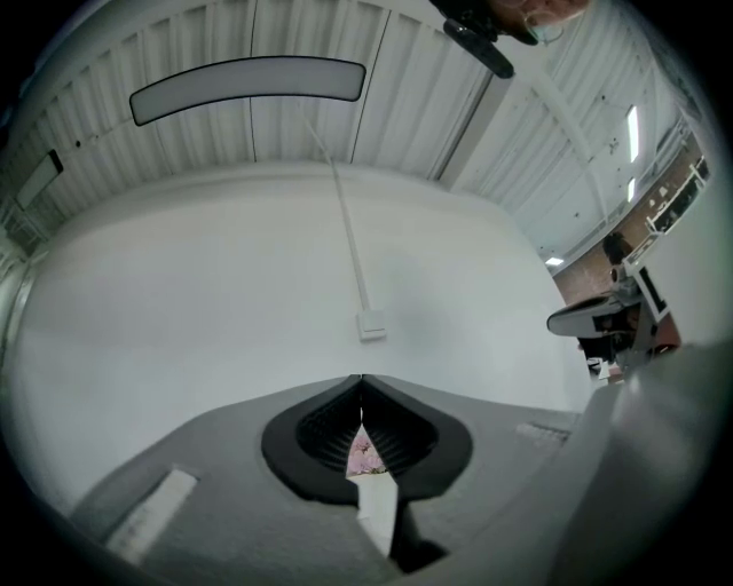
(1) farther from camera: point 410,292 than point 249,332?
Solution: Yes
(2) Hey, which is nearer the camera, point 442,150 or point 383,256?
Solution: Point 383,256
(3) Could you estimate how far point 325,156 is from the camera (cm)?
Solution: 95.4 cm
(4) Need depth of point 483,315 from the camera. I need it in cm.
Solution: 69.5 cm
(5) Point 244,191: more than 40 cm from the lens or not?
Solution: Yes
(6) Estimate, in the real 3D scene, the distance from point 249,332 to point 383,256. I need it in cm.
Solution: 54.9 cm
